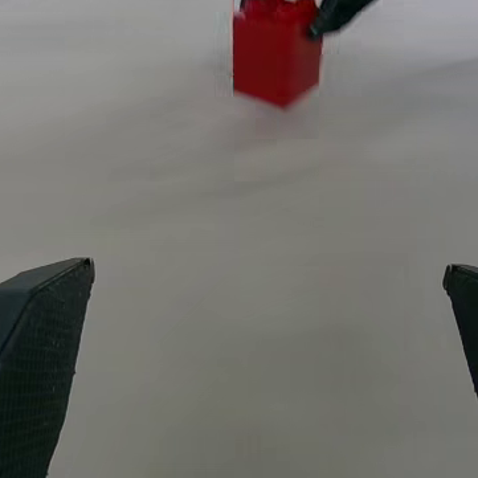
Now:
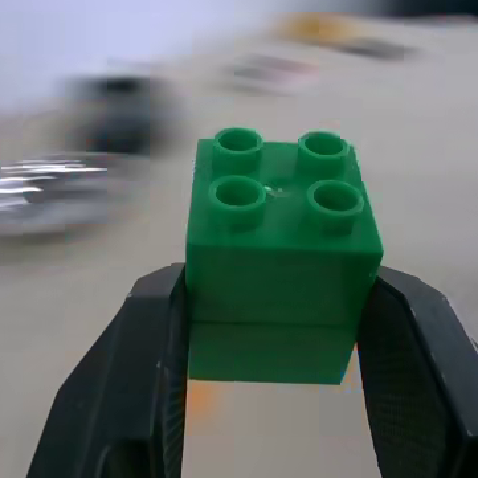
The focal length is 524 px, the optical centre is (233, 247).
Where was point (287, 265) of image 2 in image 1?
moved
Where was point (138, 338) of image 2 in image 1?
on the gripper
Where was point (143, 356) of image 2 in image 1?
on the gripper
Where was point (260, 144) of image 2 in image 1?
moved
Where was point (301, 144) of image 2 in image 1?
moved
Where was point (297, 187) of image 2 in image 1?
moved
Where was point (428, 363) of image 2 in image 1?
on the gripper
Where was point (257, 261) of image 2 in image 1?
moved
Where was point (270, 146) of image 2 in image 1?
moved
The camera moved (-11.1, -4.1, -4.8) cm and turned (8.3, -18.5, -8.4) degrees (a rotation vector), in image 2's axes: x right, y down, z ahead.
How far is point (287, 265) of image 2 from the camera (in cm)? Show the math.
In image 1: it moved, so can't triangulate
Estimated depth ≈ 8.5 cm
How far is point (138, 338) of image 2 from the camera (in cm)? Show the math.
In image 1: it moves with the camera, so can't triangulate
Estimated depth ≈ 7.1 cm
